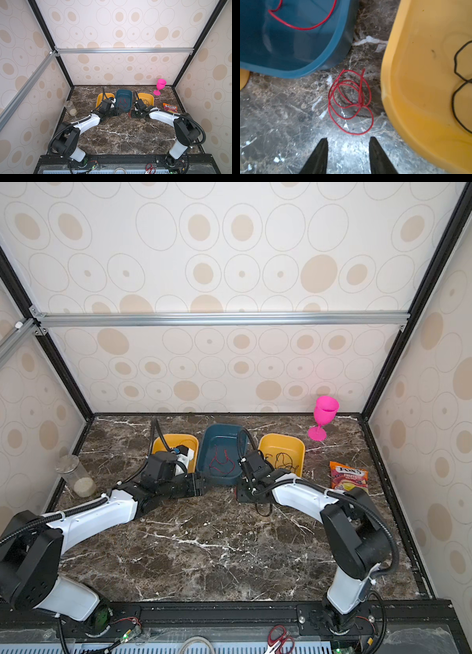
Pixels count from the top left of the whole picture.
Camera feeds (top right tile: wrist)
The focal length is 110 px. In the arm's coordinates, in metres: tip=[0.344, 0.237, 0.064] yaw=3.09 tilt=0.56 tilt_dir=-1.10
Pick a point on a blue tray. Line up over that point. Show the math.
Blue tray: pixel (291, 73)
Where the gripper would land: (359, 122)
Offset right in the image: about -0.039 m
Offset up in the image: about 0.054 m
Image right, in the arm's axes = (cos(yaw), sin(yaw)) = (cos(3.09), sin(3.09)) = (-0.999, 0.052)
Image up, in the arm's axes = (-sin(yaw), cos(yaw)) = (-0.052, -0.999)
Move = offset right * image right + offset up * image up = -0.039 * (-0.999, 0.052) + 0.054 * (-0.052, -0.999) = (0.036, -0.056) m
Target = tip + move = (0.344, 0.237) + (0.036, -0.056) = (0.380, 0.181) m
Length of the move = sqrt(0.036^2 + (-0.056)^2) = 0.067 m
Lined up before the move (within 0.02 m)? 0.067 >= 0.02, so no
